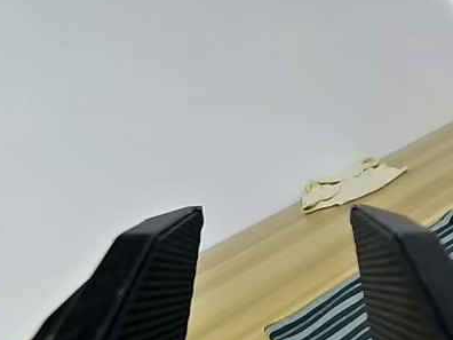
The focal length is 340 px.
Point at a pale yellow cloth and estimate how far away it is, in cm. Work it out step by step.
Location: (371, 174)
Edge pixels: (302, 203), (389, 166)
Span in pixels = √((389 − 302)² + (203 − 166)²) = 95 px
Actual span ≈ 20.5 cm
Depth = focal length × actual span / span in pixels = 340 × 20.5 / 95 = 73.4 cm
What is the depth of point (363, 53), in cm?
85.0
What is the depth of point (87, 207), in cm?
65.8
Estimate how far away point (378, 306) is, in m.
0.082
